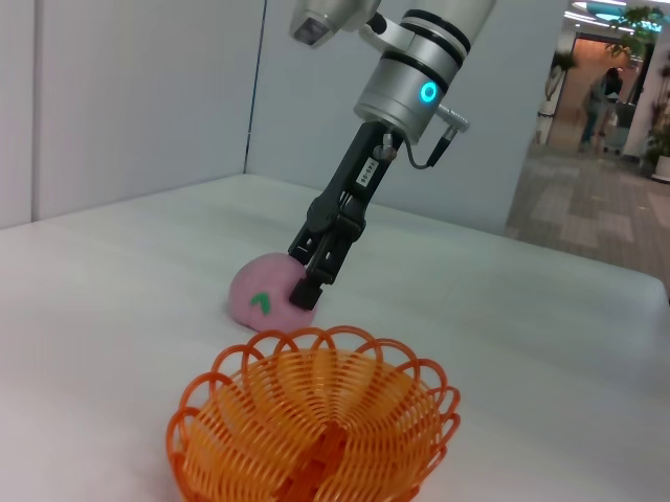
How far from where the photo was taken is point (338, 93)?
0.801 metres

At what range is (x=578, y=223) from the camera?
2.756 metres

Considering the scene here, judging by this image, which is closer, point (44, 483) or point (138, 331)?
point (44, 483)

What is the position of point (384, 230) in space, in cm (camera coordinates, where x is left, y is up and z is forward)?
(-6.5, 2.7, 72.6)

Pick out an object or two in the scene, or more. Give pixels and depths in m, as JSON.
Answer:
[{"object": "grey wall", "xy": [136, 93], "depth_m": 0.638}]

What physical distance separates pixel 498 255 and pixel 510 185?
114 mm

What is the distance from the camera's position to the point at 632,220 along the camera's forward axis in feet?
9.745

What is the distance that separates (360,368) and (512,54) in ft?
1.670

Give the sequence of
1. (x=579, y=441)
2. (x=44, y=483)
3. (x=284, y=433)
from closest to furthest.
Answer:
(x=44, y=483)
(x=284, y=433)
(x=579, y=441)

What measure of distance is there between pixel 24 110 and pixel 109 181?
0.126 m

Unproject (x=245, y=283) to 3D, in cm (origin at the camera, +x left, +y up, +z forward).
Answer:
(5.7, -2.1, 43.9)

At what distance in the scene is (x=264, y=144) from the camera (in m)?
0.851

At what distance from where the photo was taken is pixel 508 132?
756 mm

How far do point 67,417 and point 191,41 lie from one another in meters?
0.483

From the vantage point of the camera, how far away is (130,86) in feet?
2.058

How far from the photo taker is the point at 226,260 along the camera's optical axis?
559mm

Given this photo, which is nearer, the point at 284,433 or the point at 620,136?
the point at 284,433

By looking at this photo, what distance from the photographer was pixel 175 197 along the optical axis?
72.0 cm
